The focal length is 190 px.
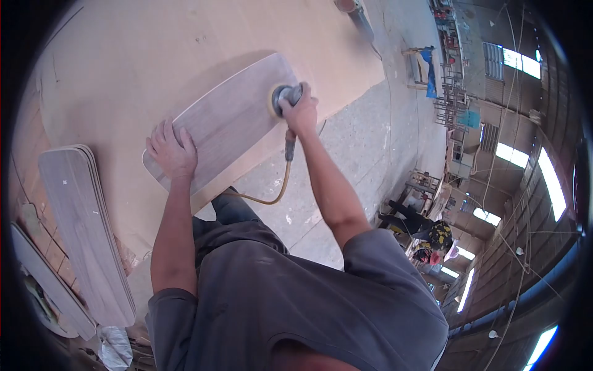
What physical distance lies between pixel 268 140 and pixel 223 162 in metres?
0.181

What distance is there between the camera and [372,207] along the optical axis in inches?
118.56

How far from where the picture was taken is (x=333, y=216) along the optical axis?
364 millimetres

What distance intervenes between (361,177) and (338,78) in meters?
1.864

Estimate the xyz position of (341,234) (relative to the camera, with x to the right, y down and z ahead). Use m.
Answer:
(0.077, 0.092, 0.350)

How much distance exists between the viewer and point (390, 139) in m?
2.814

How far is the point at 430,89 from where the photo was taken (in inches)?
95.25

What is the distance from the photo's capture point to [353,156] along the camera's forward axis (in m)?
2.177

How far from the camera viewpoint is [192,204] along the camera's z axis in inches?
18.43

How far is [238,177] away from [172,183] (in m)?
0.228

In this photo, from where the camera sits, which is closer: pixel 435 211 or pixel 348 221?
pixel 348 221

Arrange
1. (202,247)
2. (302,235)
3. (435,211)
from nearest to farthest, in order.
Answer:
(202,247), (302,235), (435,211)

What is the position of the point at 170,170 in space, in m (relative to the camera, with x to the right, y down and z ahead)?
(-0.281, -0.035, 0.338)

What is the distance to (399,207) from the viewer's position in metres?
3.654

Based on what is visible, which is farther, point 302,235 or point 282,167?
point 302,235

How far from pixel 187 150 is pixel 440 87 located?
3.986 metres

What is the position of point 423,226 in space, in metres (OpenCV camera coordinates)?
(2.055, 0.674, 2.636)

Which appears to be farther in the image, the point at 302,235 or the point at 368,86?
the point at 302,235

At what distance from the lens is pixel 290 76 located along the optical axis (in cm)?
52.0

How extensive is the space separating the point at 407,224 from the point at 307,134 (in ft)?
10.723

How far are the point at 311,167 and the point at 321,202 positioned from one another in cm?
7.5

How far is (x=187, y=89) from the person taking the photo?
36.7 cm

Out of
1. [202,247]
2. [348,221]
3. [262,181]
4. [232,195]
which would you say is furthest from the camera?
[262,181]
